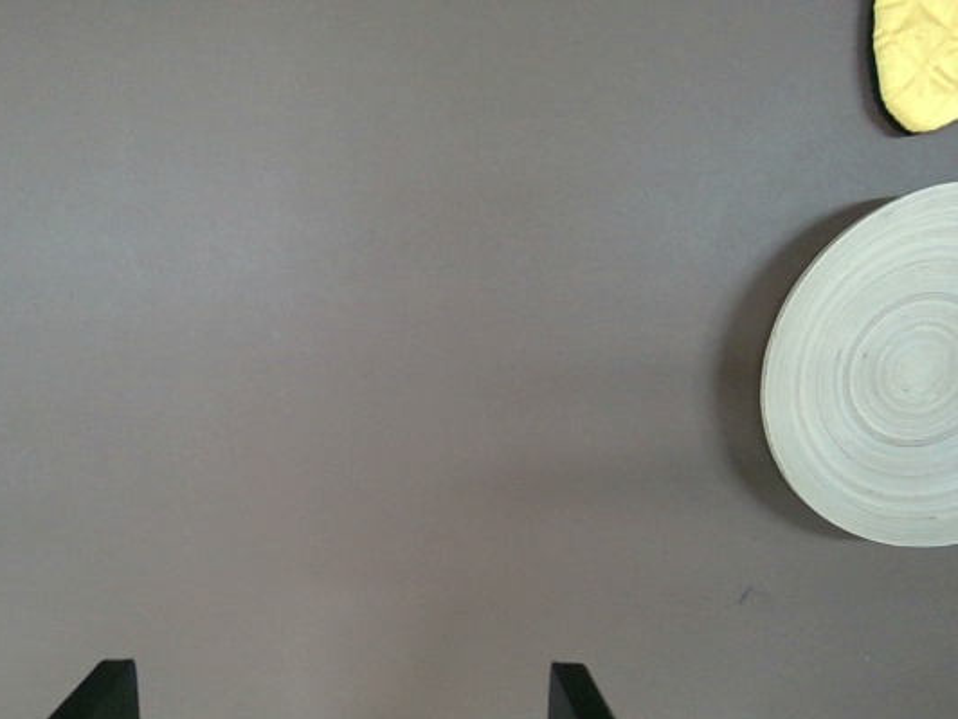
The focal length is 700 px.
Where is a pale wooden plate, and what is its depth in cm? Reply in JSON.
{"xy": [877, 372], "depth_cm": 59.6}
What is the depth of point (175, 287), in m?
0.60
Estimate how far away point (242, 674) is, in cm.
67.8
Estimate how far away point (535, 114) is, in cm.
57.1
